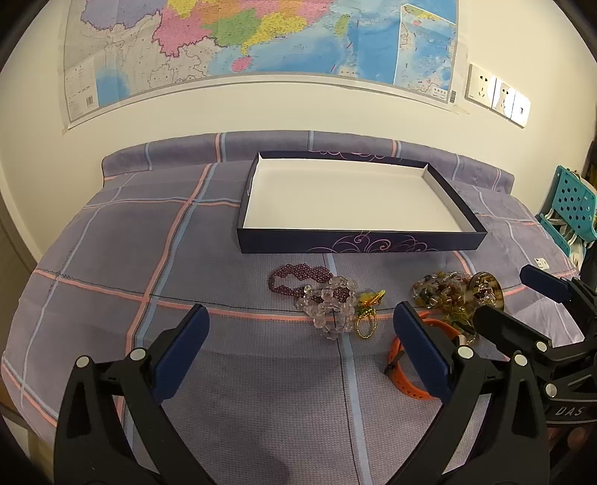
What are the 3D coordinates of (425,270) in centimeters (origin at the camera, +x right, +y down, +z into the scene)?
(13.1, 3.1, 21.3)

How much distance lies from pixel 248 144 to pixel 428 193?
0.321 m

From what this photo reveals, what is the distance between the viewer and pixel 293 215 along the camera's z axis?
0.266 m

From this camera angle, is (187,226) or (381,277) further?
(187,226)

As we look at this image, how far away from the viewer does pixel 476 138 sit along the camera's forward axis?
38.0 centimetres

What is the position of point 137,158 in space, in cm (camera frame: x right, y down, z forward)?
(-34.1, -17.2, 37.0)

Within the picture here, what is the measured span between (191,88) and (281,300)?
1.325 ft

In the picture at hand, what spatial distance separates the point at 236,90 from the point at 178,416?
45.2cm

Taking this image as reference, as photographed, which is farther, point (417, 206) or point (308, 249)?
point (417, 206)

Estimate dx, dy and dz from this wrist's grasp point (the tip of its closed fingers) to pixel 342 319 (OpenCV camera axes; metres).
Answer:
(0.033, 0.027, 0.039)

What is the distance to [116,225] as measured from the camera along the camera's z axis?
23.3 cm

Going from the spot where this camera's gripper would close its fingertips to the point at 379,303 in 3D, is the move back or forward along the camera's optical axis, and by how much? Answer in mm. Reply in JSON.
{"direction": "forward", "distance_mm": 51}

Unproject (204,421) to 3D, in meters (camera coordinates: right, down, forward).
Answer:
(-0.062, 0.117, 0.105)

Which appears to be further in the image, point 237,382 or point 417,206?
point 417,206

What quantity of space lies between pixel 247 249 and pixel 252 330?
0.082 meters

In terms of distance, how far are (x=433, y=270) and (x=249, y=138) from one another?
0.359 metres

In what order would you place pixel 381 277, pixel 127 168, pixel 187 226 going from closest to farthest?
pixel 381 277 → pixel 187 226 → pixel 127 168

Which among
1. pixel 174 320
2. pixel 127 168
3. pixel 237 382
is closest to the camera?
pixel 237 382

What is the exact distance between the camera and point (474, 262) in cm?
22.2

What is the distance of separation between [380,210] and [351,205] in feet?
0.128

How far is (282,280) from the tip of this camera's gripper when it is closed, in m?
0.070

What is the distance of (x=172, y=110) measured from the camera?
34.4 centimetres

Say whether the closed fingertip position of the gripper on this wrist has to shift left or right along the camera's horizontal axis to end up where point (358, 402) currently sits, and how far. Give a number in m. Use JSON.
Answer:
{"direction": "right", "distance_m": 0.039}

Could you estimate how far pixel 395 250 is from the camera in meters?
0.227

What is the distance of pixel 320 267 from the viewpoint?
21.1 centimetres

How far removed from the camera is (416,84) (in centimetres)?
32.3

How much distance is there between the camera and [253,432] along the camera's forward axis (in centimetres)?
10.4
